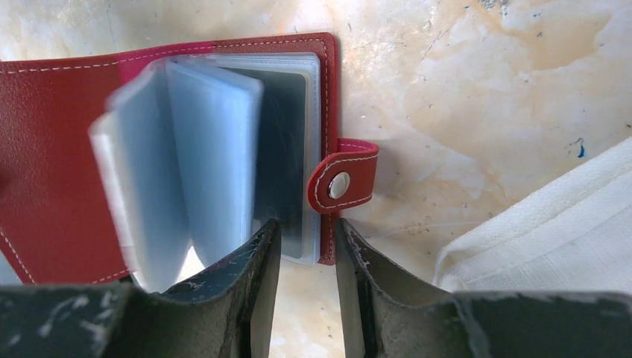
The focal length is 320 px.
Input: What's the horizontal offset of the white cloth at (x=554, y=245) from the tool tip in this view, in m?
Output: right by 0.083 m
